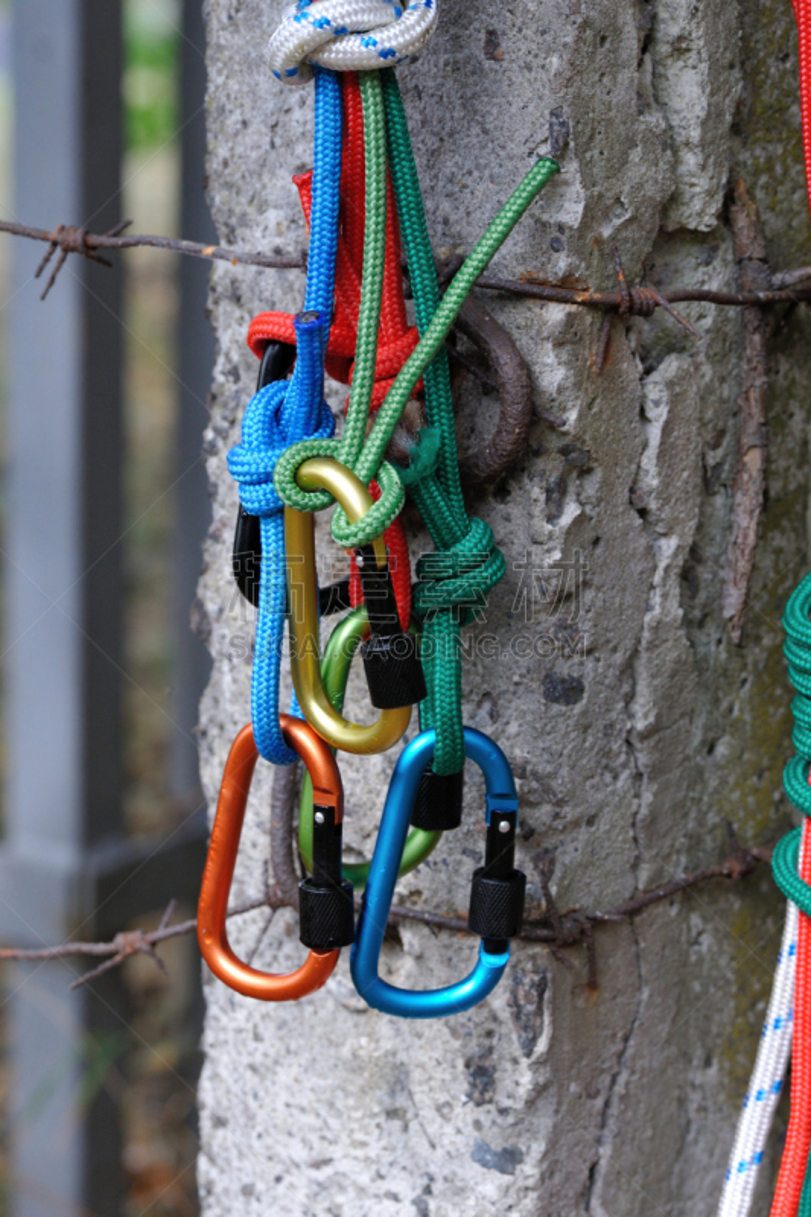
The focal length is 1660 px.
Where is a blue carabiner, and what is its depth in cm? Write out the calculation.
Pixel: (484, 889)
Opposite edges: (420, 1016), (472, 730)
Apparent span = √((472 - 420)² + (1016 - 730)²) = 291 px
True span ≈ 7.9 cm
Distance = focal length × true span / apparent span = 1660 × 7.9 / 291 = 45.1 cm
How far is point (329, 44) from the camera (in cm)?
42.8
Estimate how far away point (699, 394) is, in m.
0.502
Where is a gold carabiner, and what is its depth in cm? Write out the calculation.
Pixel: (309, 612)
Opposite edges: (312, 460), (343, 749)
Apparent span = √((343 - 312)² + (749 - 460)²) = 291 px
True span ≈ 7.7 cm
Distance = focal length × true span / apparent span = 1660 × 7.7 / 291 = 43.9 cm
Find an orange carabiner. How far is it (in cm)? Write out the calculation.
Pixel: (228, 857)
Opposite edges: (259, 997), (283, 714)
Apparent span = √((283 - 259)² + (997 - 714)²) = 284 px
True span ≈ 7.9 cm
Distance = focal length × true span / apparent span = 1660 × 7.9 / 284 = 46.2 cm
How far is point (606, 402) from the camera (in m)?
0.478
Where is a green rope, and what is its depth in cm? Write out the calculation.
Pixel: (437, 441)
Opposite edges: (388, 70), (449, 770)
Apparent span = √((449 - 388)² + (770 - 70)²) = 703 px
True span ≈ 19.1 cm
Distance = focal length × true span / apparent span = 1660 × 19.1 / 703 = 45.1 cm
